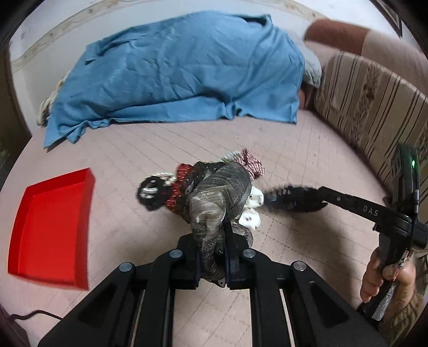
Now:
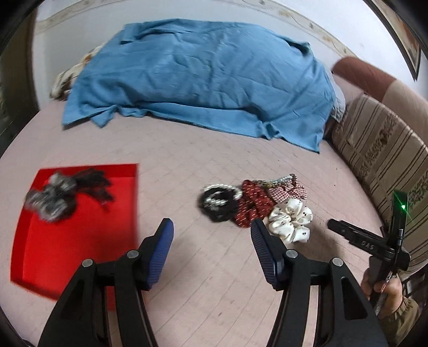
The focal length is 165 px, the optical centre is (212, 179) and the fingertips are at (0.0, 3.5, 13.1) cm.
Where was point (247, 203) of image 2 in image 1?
[178, 188]
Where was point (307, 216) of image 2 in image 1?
[254, 197]
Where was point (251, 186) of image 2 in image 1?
[186, 170]
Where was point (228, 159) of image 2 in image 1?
[176, 148]
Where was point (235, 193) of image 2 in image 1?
[168, 180]
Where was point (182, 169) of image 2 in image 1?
[130, 165]
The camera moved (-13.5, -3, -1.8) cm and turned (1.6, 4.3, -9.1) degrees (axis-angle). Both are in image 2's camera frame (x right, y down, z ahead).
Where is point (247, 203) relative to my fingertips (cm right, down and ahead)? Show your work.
Match in image 1: (178, 188)
Lens distortion: small
With the camera's turn undone = (178, 188) rotated by (-1.6, -4.3, 9.1) degrees = (163, 186)
Shift in x = 163 - 247 = -84 px
Pixels from centre = 163 - 212 = -49 px
Depth = (focal length * move right - pixels from centre * move ahead) / shift = (165 * (-13.5) - (-49) * (-1.8)) / (-84) = (-2227.5 - 88.2) / (-84) = -2315.7 / (-84) = 27.6 cm
Right of the camera ~ 6.0 cm
Down from the camera ~ 4.1 cm
Offset = (right, down, depth) - fingertips = (6.0, 4.1, 27.6) - (0.0, 3.5, 13.1) = (6.0, 0.6, 14.5) cm
Between the fingers? no
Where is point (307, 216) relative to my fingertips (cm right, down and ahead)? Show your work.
Match in image 1: (254, 197)
Lens distortion: too large to triangulate
Depth by eye ~ 26.0 cm
Right of the camera ~ 17.4 cm
Down from the camera ~ 6.8 cm
Offset = (right, down, depth) - fingertips = (17.4, 6.8, 26.0) - (0.0, 3.5, 13.1) = (17.4, 3.3, 12.9) cm
Between the fingers? no
